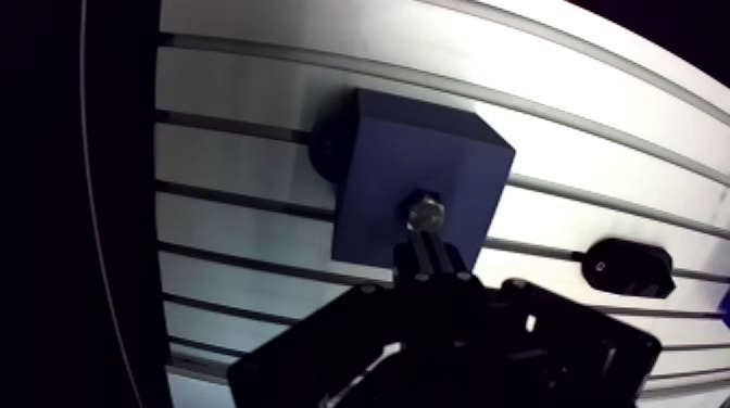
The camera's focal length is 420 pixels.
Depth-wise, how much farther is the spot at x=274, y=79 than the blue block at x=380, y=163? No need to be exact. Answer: 0.05 m
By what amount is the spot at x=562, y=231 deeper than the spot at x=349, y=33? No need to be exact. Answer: 0.06 m
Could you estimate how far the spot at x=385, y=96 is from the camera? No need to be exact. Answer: 0.23 m
